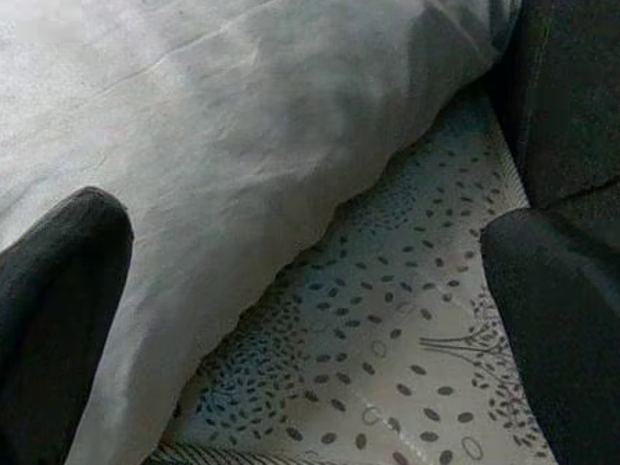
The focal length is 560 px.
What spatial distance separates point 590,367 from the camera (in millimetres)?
79

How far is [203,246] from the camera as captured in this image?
234 millimetres

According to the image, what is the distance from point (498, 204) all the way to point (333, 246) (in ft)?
0.453

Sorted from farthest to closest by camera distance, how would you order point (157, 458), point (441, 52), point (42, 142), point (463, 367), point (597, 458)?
point (441, 52), point (463, 367), point (157, 458), point (42, 142), point (597, 458)

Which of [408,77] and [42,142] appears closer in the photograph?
[42,142]

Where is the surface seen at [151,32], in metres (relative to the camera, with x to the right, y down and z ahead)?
(-0.079, -0.099, 0.272)

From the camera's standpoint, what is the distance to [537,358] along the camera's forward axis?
0.301 feet

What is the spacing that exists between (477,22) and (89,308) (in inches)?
17.16

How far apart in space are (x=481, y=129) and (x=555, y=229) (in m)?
0.435

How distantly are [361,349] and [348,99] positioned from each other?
0.465ft

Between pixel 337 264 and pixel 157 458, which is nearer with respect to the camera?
pixel 157 458

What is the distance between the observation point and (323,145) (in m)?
0.294

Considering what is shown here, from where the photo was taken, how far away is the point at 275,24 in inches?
11.71

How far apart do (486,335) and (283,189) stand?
16.6cm

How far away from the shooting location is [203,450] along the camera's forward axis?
0.922 feet

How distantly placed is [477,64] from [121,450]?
382mm

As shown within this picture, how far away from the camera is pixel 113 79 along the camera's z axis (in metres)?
0.252

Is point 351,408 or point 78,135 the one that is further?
point 351,408

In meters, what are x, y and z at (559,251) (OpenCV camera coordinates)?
(0.036, 0.003, 0.086)

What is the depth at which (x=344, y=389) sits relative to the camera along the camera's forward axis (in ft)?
1.029

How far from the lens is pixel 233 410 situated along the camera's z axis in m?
0.301

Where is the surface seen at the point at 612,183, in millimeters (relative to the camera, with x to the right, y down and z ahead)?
(174, -29, 345)

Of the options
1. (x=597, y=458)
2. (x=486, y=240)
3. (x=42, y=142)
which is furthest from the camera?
(x=42, y=142)
